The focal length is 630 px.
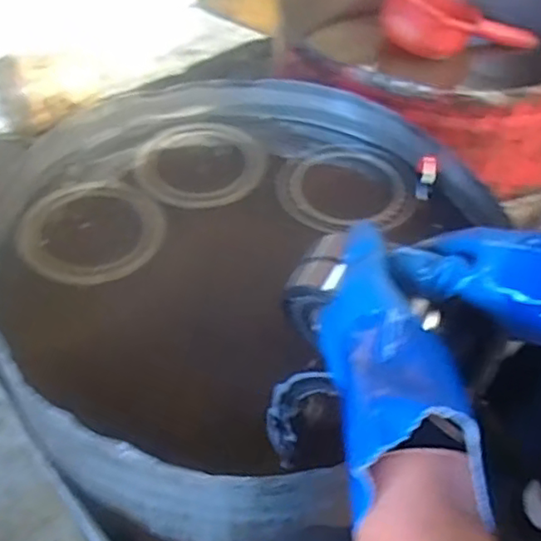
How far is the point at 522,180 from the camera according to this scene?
90.6 centimetres

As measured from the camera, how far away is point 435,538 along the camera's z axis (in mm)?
304

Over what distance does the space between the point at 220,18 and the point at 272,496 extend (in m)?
1.55

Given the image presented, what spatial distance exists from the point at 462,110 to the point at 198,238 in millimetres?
386

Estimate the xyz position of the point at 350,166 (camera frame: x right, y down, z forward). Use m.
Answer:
(0.105, -0.137, 0.842)

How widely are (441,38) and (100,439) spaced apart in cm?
91.6

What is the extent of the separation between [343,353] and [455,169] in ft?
1.38

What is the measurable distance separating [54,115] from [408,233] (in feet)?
2.67

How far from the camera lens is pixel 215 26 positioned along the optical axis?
1.79m

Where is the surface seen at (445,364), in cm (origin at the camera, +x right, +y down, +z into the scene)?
(10.3, 5.6, 37.7)

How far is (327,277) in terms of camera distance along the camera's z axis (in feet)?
1.57

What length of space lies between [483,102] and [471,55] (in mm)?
404

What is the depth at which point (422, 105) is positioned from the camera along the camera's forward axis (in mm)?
831

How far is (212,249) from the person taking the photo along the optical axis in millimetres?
706

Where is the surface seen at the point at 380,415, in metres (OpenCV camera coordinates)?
(0.055, 0.072, 0.316)

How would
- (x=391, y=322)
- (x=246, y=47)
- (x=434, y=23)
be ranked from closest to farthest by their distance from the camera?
(x=391, y=322) < (x=434, y=23) < (x=246, y=47)

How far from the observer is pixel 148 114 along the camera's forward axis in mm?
840

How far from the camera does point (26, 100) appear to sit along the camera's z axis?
1.22 m

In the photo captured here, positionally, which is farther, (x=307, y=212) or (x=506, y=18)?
(x=506, y=18)

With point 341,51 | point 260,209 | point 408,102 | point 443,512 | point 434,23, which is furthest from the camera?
point 341,51

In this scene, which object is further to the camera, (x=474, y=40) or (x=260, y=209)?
(x=474, y=40)

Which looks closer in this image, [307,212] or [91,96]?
[307,212]

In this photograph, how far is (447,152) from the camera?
76.0cm
